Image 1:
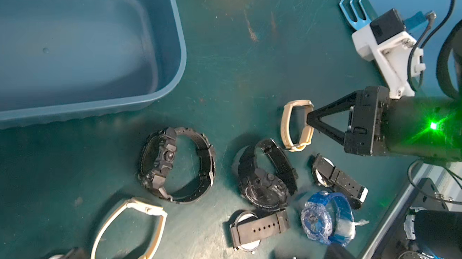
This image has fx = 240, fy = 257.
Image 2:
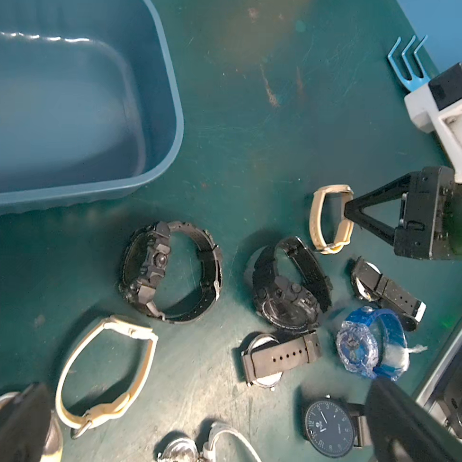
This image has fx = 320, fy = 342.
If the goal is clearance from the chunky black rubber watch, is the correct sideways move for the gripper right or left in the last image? right
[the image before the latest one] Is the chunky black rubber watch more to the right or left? left
